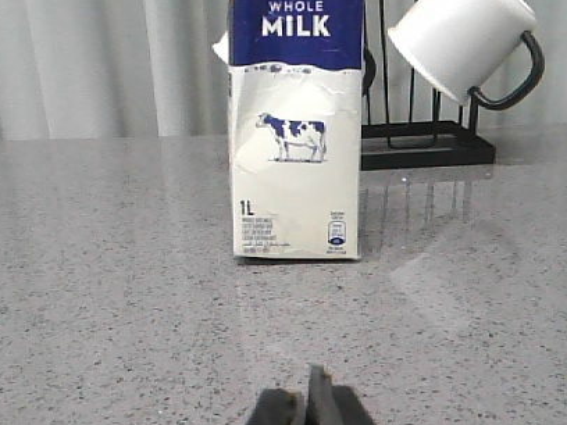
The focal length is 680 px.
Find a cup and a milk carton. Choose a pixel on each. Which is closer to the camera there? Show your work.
Cup: pixel (470, 20), depth ≈ 53.0 cm
Milk carton: pixel (296, 24), depth ≈ 35.4 cm
Depths: 35.4 < 53.0
Closer: milk carton
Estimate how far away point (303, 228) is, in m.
0.397
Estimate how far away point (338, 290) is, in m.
0.372
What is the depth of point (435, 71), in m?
0.551
